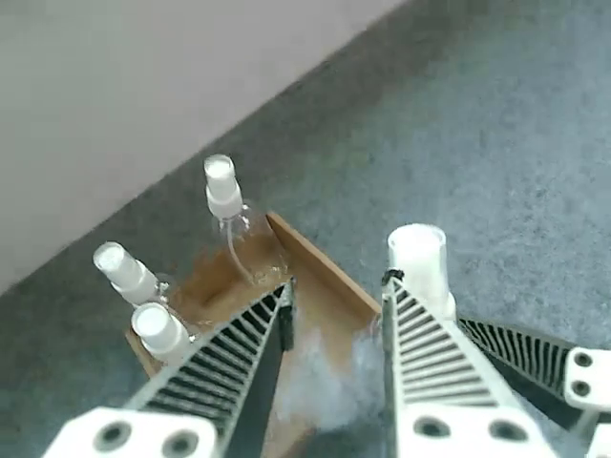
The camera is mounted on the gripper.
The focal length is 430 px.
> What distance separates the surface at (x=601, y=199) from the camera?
0.357 metres
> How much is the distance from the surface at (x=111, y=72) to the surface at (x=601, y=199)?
0.433 metres
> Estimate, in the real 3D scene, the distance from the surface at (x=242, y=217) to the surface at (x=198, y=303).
0.110 metres
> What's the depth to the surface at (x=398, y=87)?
0.481 metres
